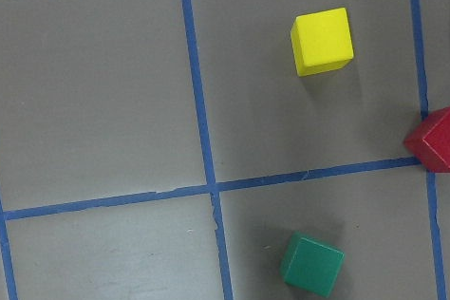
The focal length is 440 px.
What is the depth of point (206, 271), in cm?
49.4
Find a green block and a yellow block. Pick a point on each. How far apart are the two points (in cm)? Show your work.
Green block: at (311, 263), depth ≈ 44.2 cm
Yellow block: at (320, 35), depth ≈ 42.7 cm
Offset across the image ≈ 22.3 cm
Depth offset = 44.2 - 42.7 = 1.5 cm
Distance = sqrt(offset across the image^2 + depth offset^2) = sqrt(22.3^2 + 1.5^2) = 22.4 cm
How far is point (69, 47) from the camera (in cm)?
47.4
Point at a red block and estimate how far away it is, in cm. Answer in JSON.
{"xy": [446, 138], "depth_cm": 43.7}
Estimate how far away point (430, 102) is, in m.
0.483
